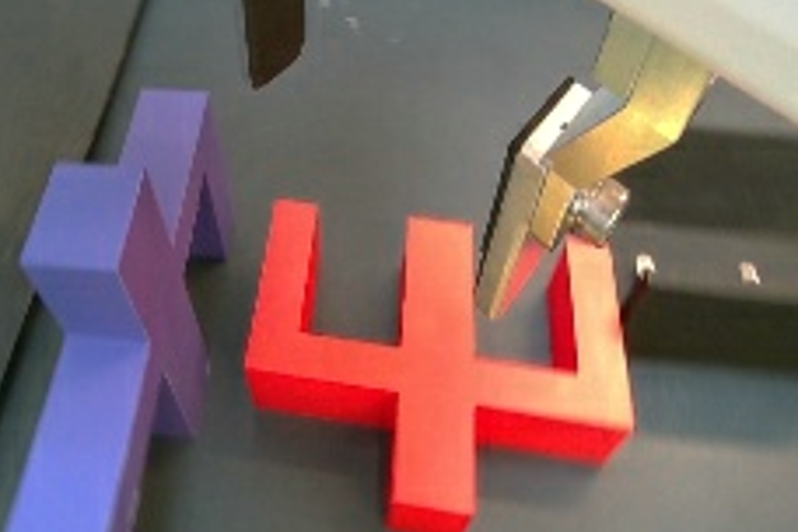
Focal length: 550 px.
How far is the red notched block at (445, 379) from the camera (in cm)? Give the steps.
True size ≈ 15.4 cm
Endpoints: (250, 351), (631, 407)
Apparent size = √((631 − 250)² + (407 − 351)²) = 385 px
Depth = focal length × true size / apparent size = 550 × 15.4 / 385 = 22.0 cm
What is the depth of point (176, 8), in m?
0.370
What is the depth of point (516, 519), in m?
0.227
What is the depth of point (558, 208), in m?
0.111
